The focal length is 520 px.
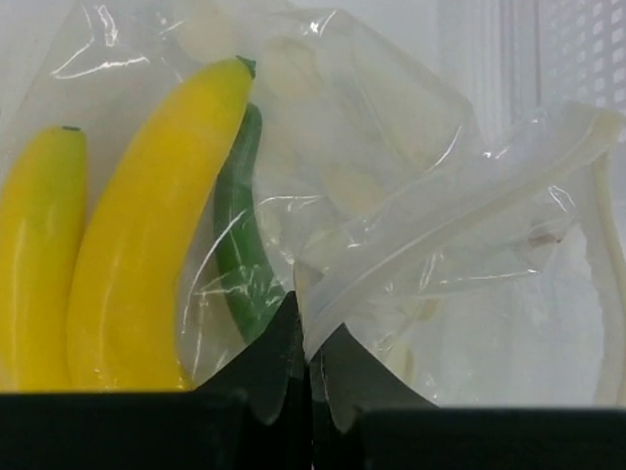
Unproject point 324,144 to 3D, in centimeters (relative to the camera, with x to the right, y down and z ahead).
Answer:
(0.6, -4.7, 26.7)

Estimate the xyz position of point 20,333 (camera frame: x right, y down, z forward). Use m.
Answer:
(-0.091, 0.031, 0.158)

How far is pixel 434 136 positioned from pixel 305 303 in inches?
7.28

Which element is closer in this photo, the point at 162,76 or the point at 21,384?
the point at 21,384

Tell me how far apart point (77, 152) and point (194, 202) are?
0.158 ft

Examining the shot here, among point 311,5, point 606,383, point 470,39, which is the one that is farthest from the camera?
point 606,383

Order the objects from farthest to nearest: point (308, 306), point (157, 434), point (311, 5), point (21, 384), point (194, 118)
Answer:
point (311, 5) > point (194, 118) > point (21, 384) > point (308, 306) > point (157, 434)

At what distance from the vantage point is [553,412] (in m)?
0.034

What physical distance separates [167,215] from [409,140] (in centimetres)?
15.6

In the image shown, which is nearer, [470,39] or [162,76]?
[162,76]

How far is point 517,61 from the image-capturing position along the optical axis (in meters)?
0.336

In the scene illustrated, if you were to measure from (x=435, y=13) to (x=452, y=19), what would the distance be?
0.042 ft

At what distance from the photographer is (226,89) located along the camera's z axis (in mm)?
199

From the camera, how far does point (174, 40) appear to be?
9.63 inches

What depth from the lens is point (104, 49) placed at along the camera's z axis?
0.766 feet

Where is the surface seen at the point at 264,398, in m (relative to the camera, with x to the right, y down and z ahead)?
(-0.007, 0.024, 0.076)

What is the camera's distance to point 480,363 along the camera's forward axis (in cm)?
31.4

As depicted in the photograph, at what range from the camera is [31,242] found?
0.544 feet

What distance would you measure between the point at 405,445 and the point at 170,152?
0.162 metres

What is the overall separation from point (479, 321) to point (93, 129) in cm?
23.9

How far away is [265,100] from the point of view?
0.259 meters

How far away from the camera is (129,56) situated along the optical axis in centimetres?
23.7

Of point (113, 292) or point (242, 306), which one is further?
point (242, 306)
